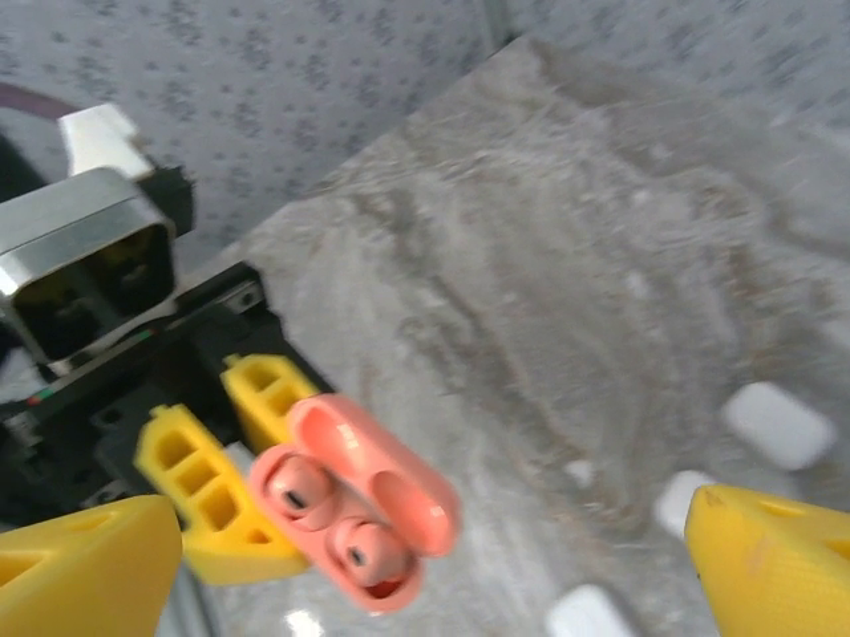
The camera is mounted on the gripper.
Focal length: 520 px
1. How far is the peach charging case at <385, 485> laterally from where the fingertips are?
Should be 0.5 in to the left.
2. What distance along the pointing axis separates the jaws from the peach charging case?
1.7 in in the pointing direction.
3. If the hand keeps moving straight where it points, how far until the fingertips are level with the earbud at <302, 490>?
Estimated 1.5 in.
4. Tell me the sideways offset of the earbud at <302, 490> relative to the end effector.
That's 1.4 in to the left.
